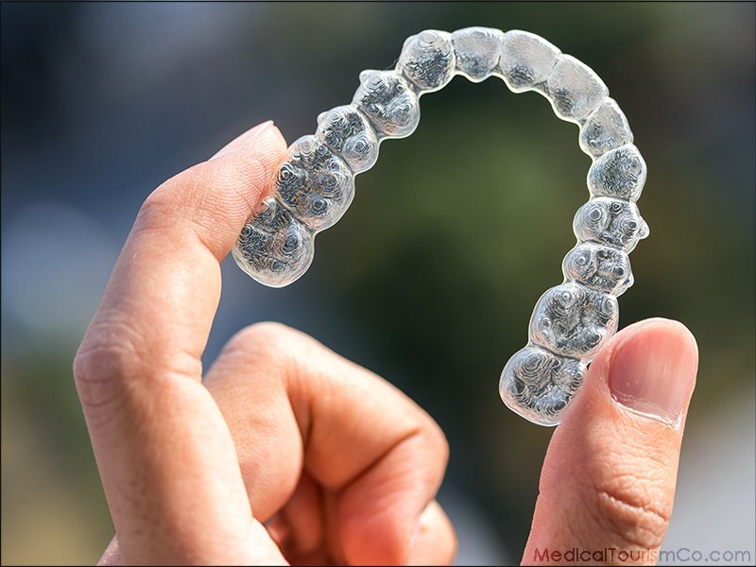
What does the invisalign tray measure across in millimetres?
Answer:
55 millimeters
camera to the invisalign tray distance pls
(Unit: millimetres)
Answer:
173 millimeters
